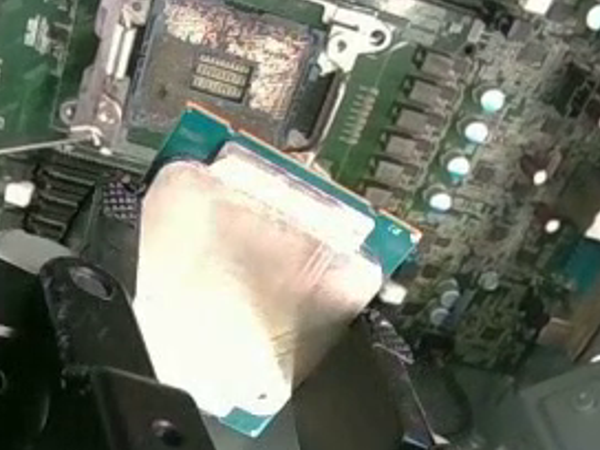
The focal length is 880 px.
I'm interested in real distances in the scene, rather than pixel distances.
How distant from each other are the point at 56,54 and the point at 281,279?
19.3cm

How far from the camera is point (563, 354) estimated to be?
13.83 inches

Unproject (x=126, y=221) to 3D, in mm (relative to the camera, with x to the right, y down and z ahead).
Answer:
(-27, -1, 135)

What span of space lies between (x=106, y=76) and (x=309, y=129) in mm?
74

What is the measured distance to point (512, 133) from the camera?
33.6 cm

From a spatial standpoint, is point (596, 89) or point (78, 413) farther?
point (596, 89)

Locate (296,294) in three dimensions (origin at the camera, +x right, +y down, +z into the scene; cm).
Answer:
(-0.1, 1.1, 14.4)

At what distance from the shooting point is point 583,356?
1.140ft

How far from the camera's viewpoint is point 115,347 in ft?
0.33

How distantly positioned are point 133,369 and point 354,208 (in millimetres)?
62

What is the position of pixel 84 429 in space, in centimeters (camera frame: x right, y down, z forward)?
(-2.1, 2.0, 8.4)

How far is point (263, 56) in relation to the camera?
1.017ft

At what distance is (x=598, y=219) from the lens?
32.3cm

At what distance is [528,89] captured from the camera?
328 millimetres

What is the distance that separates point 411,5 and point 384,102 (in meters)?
0.03

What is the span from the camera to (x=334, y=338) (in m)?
0.15

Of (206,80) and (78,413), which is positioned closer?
(78,413)

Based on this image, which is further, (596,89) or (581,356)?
(581,356)

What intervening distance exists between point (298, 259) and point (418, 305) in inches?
9.16

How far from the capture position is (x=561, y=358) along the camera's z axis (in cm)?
35.0

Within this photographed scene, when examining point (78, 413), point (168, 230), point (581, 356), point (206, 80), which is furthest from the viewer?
point (581, 356)

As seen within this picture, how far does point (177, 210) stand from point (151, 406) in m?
0.06

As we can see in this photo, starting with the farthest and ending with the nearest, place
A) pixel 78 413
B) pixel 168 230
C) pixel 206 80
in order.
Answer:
pixel 206 80 → pixel 168 230 → pixel 78 413
